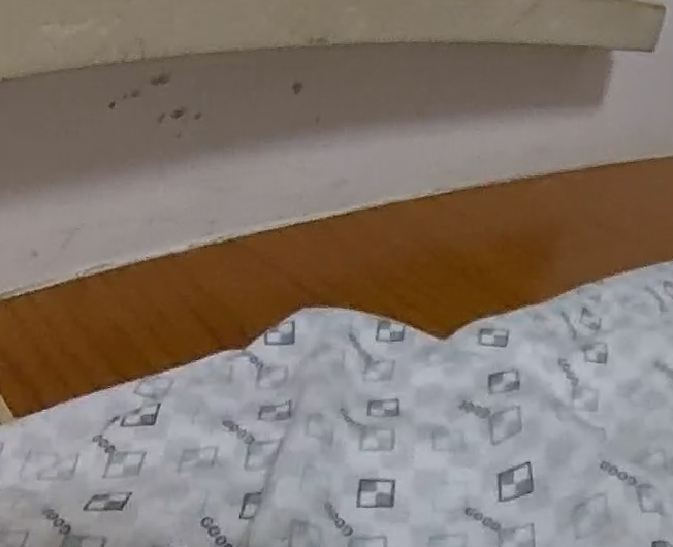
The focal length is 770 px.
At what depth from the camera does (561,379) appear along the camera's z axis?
0.226 meters

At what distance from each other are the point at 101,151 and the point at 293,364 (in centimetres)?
10.0

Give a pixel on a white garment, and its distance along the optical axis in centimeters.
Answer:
[439, 450], 19.0 centimeters

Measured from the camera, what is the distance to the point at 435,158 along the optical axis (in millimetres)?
357

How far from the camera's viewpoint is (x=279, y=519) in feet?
0.535

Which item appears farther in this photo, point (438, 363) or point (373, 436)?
point (438, 363)

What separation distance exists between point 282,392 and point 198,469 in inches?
1.44

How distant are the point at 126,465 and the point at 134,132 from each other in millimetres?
123

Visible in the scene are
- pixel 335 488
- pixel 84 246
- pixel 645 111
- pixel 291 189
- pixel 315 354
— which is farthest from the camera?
pixel 645 111

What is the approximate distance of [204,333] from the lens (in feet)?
0.804

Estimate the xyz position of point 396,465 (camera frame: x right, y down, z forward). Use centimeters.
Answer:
(1.4, 4.6, 18.3)

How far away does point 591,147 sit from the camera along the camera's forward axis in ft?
1.437

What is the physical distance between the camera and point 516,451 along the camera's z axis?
0.623ft

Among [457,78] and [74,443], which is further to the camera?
[457,78]

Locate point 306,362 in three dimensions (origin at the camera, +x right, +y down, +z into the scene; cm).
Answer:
(-0.9, 2.5, 21.7)

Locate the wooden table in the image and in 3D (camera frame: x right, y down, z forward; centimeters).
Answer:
(335, 263), at (0.0, -0.4, 29.5)

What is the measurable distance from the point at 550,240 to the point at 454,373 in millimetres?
146

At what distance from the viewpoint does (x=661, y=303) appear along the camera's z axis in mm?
287

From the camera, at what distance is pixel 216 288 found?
10.58 inches
